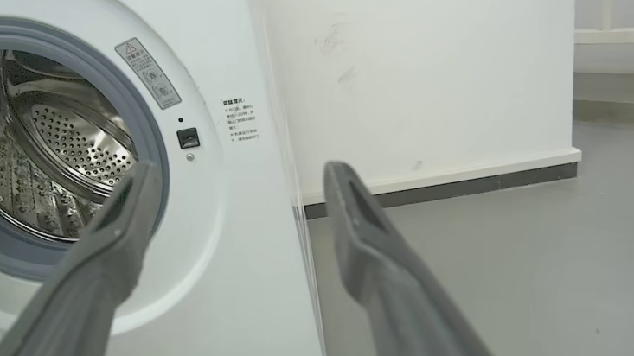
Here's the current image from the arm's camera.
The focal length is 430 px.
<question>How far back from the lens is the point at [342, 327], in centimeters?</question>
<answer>83.6</answer>
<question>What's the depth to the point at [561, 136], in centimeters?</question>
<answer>115.0</answer>
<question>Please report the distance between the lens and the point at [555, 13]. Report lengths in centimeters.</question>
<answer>101.9</answer>
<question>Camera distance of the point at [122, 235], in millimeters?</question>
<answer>83</answer>
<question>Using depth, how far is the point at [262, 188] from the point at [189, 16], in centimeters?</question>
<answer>19.6</answer>
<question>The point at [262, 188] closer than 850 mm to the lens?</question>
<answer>Yes.</answer>
